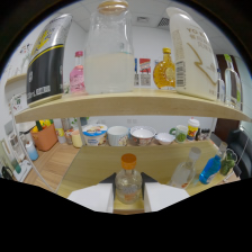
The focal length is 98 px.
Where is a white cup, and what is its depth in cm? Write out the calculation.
Pixel: (118, 135)
Edges: (107, 136), (127, 136)
Size in the image = 127 − 107 = 20 px
Actual size ≈ 10.8 cm
Distance from the camera = focal length × actual size / size in the image = 98 × 10.8 / 20 = 52.9 cm
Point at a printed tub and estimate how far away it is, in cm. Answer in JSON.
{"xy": [95, 135], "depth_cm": 48.5}
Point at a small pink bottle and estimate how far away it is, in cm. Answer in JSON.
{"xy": [77, 72], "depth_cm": 15.9}
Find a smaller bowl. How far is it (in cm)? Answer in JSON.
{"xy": [165, 137], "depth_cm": 58.5}
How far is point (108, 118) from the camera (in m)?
1.992
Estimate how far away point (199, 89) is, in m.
0.061
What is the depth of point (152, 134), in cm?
55.8
